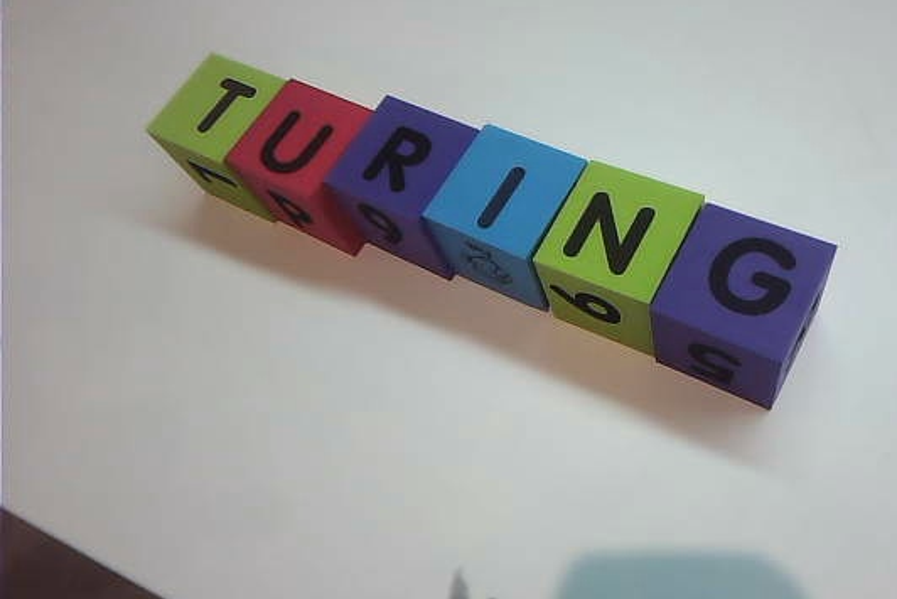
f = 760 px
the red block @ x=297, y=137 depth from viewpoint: 13.5 in
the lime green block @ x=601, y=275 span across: 1.9 in
